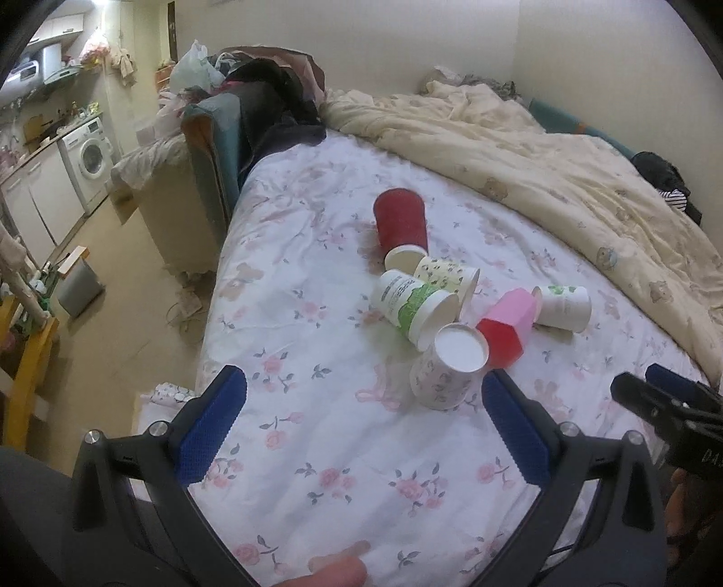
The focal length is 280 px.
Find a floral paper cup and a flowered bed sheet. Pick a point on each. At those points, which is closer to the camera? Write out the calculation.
Floral paper cup: pixel (412, 304), depth: about 28.0 cm
Flowered bed sheet: pixel (330, 461), depth: about 21.3 cm
Depths: 21.3 < 28.0
Closer: flowered bed sheet
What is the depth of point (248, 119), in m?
0.526
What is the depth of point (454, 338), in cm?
24.6
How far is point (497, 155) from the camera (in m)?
0.562
